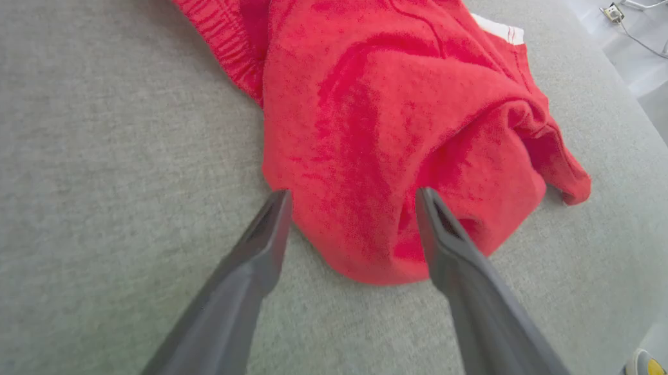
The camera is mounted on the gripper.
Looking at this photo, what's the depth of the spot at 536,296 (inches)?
6.9 in, roughly.

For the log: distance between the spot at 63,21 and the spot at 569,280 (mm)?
They're about 298 mm apart.

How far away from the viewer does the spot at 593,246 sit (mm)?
Approximately 215 mm.

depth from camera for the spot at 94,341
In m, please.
Around 0.097 m.

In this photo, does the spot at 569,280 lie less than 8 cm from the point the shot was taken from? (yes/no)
No

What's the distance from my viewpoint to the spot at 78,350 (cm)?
Roughly 9.5 cm.

